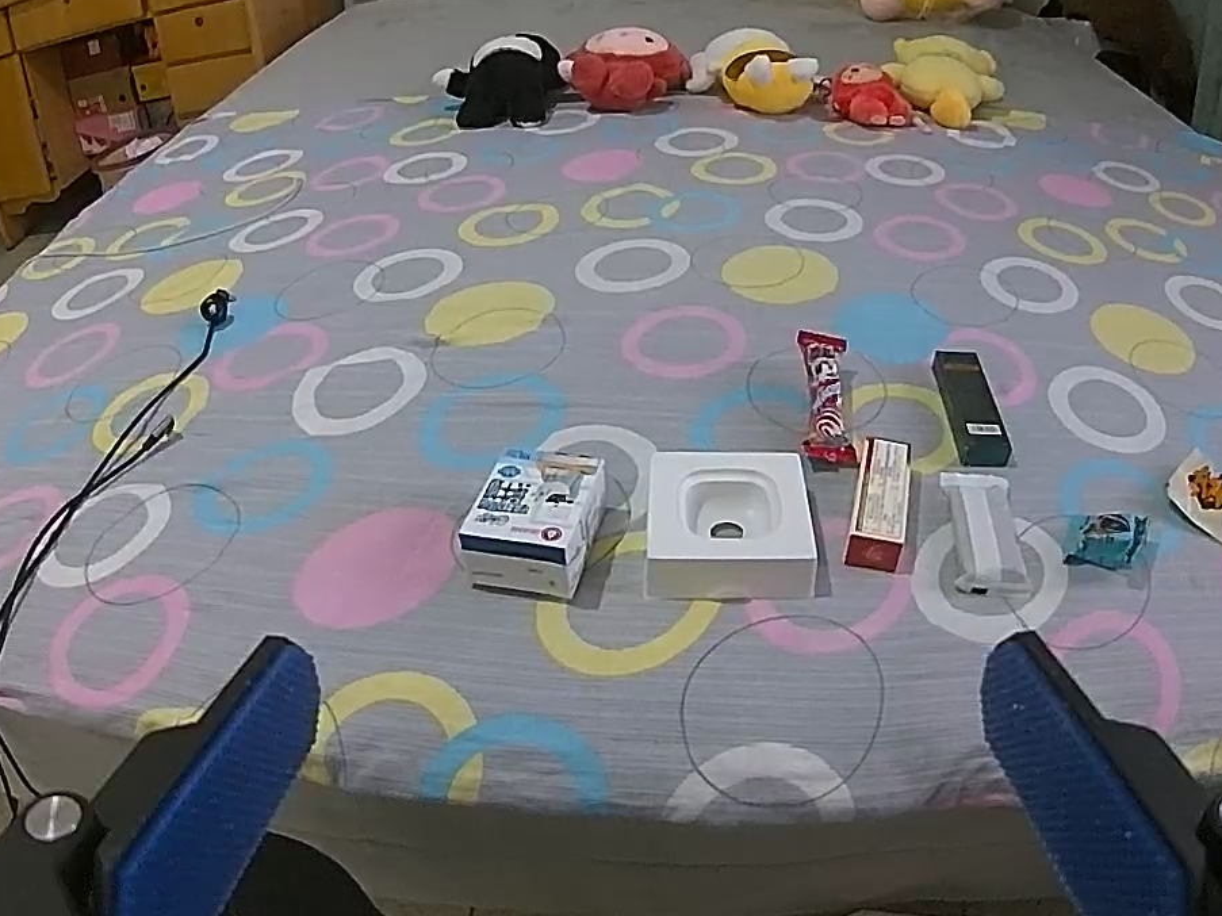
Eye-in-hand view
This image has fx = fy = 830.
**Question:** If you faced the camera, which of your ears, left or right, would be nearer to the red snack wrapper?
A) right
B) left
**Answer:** B

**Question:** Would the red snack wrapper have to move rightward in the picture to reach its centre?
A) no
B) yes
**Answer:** A

